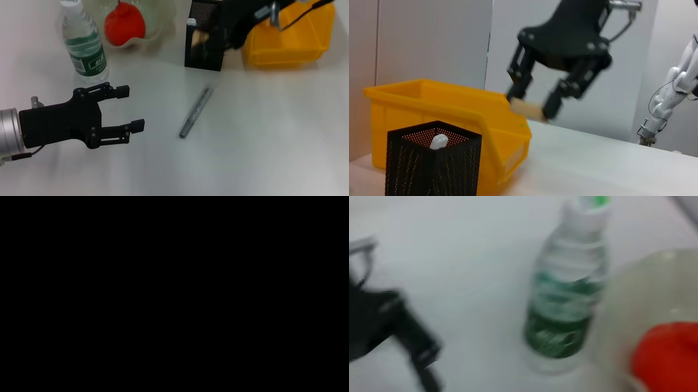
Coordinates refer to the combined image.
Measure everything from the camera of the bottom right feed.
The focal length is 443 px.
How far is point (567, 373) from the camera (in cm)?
42.2
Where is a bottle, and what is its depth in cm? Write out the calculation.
Pixel: (566, 310)
Opposite edges: (534, 268), (602, 290)
Size in pixels = sqrt((602 - 534)**2 + (290 - 268)**2) = 71 px
Physical size ~ 5.7 cm
Distance from the camera = focal length * physical size / size in pixels = 443 * 5.7 / 71 = 35.6 cm
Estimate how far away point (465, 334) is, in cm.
45.1
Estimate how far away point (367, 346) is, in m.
0.274
